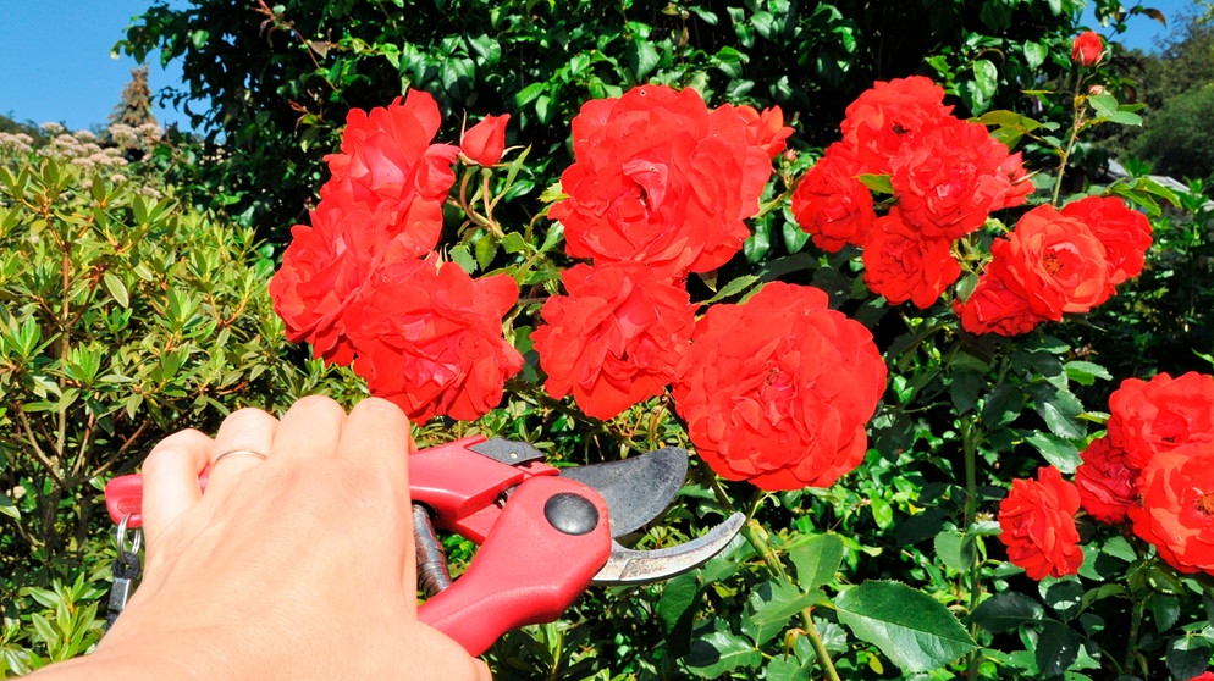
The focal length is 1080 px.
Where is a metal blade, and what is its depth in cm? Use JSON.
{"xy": [666, 558], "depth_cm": 36.3}
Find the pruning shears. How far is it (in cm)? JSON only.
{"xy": [516, 533], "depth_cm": 35.4}
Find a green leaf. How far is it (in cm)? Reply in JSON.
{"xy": [904, 625], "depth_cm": 42.4}
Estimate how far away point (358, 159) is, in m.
0.393
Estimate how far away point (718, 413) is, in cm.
35.9
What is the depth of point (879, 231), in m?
0.495
